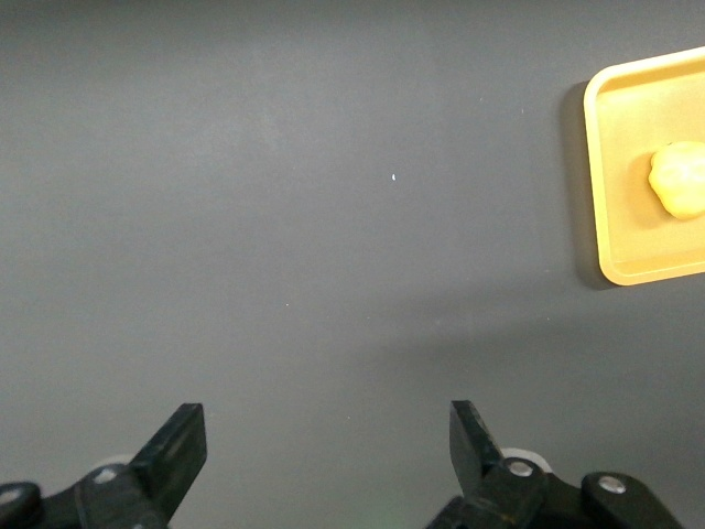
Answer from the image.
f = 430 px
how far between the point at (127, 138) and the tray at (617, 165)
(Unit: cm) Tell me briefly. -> Approximately 62.2 cm.
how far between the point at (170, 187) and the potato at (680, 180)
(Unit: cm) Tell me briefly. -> Approximately 61.8 cm.
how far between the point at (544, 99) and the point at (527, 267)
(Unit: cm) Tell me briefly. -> Approximately 21.0 cm.
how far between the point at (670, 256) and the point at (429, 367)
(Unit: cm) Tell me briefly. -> Approximately 34.4 cm.
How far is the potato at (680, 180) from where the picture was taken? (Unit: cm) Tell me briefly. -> 48.8 cm.
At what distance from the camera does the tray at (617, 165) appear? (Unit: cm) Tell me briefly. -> Depth: 53.2 cm.
